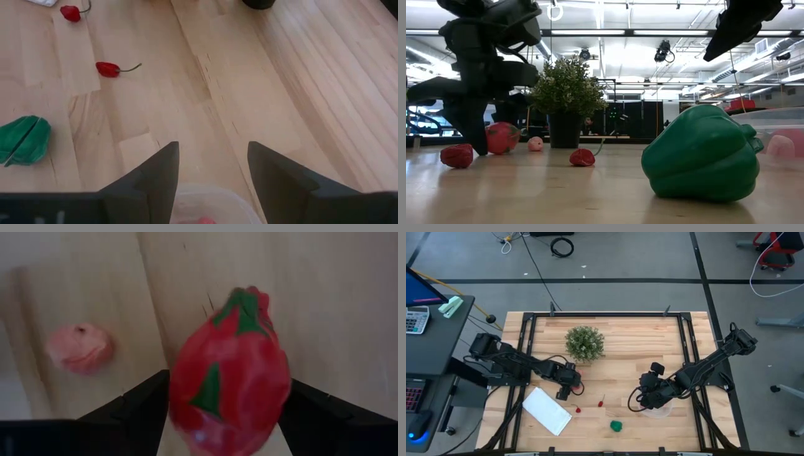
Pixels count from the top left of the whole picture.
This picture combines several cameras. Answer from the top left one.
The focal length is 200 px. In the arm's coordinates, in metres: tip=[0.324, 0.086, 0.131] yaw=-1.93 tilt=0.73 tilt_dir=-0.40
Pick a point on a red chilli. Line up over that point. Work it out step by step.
Red chilli: at (109, 68)
Going straight down, the gripper lands at: (200, 171)
Error right in the image ≈ -0.125 m
Error up in the image ≈ 0.133 m
Image right, in the arm's axes = (cos(yaw), sin(yaw)) = (cos(-1.93), sin(-1.93)) = (-0.352, -0.936)
Image up, in the arm's axes = (-sin(yaw), cos(yaw)) = (0.936, -0.352)
Move = error right × image right + error up × image up = -0.125 × (-0.352, -0.936) + 0.133 × (0.936, -0.352) = (0.168, 0.070) m
Goal = tip + move = (0.324, 0.086) + (0.168, 0.070) = (0.492, 0.156) m
Length of the move = √(0.168² + 0.070²) = 0.182 m
Lined up to begin with (within 0.02 m)? 0.182 ≥ 0.02, so no
